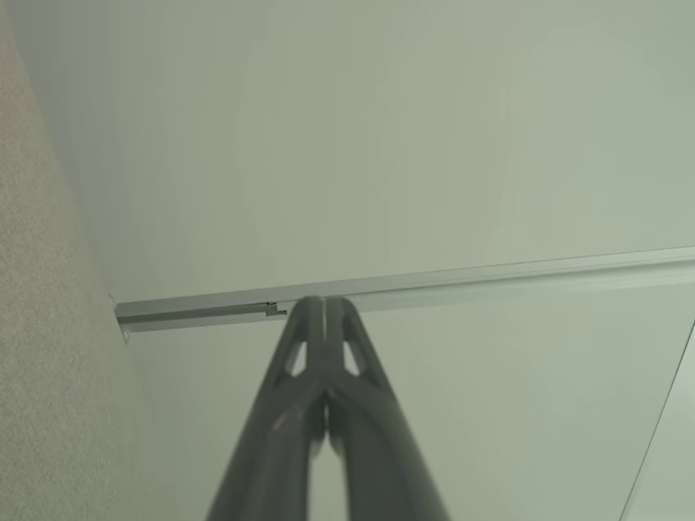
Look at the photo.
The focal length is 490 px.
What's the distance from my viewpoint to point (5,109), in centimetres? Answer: 29.8 centimetres
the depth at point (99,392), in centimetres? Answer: 37.2 centimetres
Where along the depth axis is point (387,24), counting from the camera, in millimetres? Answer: 514 millimetres
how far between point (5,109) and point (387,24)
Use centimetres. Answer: 36.8 centimetres
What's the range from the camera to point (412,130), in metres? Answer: 0.570 metres
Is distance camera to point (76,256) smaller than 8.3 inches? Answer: no
